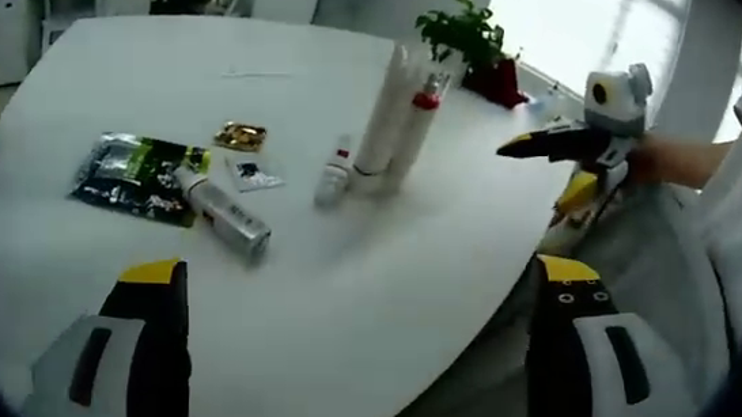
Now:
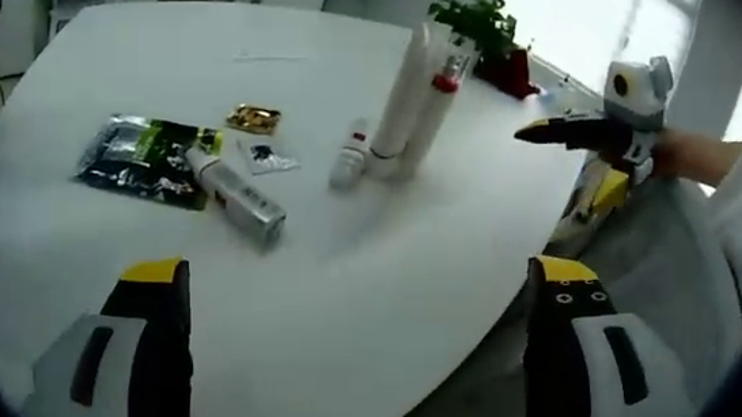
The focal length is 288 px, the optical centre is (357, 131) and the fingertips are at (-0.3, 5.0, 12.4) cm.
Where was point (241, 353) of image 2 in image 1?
[232, 363]
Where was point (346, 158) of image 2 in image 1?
[329, 176]
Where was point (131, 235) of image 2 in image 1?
[123, 251]
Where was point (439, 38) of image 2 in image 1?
[418, 58]
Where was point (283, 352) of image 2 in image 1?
[272, 362]
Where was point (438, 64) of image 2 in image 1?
[418, 82]
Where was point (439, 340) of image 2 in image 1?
[424, 349]
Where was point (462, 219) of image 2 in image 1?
[447, 232]
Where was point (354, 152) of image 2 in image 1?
[337, 169]
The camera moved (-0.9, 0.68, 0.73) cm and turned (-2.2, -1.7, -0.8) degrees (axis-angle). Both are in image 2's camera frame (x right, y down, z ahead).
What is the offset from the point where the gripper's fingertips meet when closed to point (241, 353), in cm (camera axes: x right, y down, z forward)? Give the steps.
In image 1: (232, 363)
Lens distortion: too large to triangulate
Estimated depth ≈ 13.3 cm
Right of the camera ≈ -7.5 cm
Down from the camera ≈ 14.4 cm
Offset = (right, down, depth) − fingertips = (-7.5, 14.4, 13.3) − (-0.3, 5.0, 12.4) = (-7.2, 9.4, 0.9) cm
Between the fingers? no
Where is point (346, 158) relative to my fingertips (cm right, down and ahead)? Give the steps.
In image 1: (329, 176)
Lens distortion: small
Corrected for the turn = (329, 176) rotated by (2.2, 1.7, 0.8) degrees = (337, 164)
Disparity in x = 337 − 346 = -9 px, too small to triangulate
Estimated depth ≈ 31.2 cm
Right of the camera = (x − centre x) × depth ÷ focal length = (346 − 357) × 31.2 ÷ 288 = -1.2 cm
Down from the camera = (y − centre y) × depth ÷ focal length = (158 − 131) × 31.2 ÷ 288 = 2.9 cm
Offset = (right, down, depth) − fingertips = (-1.2, 2.9, 31.2) − (-0.3, 5.0, 12.4) = (-0.9, -2.1, 18.8) cm
Between the fingers? no
